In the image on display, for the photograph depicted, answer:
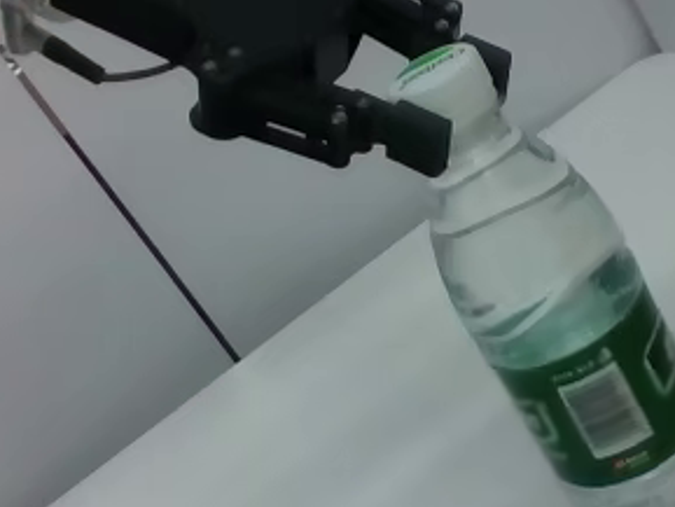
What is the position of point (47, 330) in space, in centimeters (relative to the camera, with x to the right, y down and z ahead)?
(-17.5, 4.8, 88.6)

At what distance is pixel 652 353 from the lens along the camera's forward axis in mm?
456

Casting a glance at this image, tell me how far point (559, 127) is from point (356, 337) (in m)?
0.22

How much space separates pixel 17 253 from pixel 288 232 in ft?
0.56

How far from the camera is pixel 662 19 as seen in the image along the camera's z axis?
0.92 meters

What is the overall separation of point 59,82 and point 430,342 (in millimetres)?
290

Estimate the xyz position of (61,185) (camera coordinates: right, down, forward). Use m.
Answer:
(-0.165, -0.040, 0.885)

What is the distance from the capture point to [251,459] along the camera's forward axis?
75.2cm

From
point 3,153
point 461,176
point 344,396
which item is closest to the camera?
point 461,176

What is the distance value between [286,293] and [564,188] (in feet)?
1.69

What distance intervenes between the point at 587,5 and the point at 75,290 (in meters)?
0.38

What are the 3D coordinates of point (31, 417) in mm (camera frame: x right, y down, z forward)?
(-185, 101, 887)

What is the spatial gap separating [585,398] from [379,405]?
0.899 ft

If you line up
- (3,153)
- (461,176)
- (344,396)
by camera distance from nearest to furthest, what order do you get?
(461,176) → (344,396) → (3,153)

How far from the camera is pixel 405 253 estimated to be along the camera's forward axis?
89.0 cm

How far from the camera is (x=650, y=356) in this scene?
0.46 m

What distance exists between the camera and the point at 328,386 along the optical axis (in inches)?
30.61

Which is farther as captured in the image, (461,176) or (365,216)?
(365,216)

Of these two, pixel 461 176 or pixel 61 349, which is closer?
pixel 461 176

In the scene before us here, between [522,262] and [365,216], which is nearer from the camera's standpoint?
[522,262]

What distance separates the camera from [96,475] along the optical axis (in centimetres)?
85.9

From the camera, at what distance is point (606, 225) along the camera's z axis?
0.45m

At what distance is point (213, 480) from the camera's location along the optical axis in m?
0.76
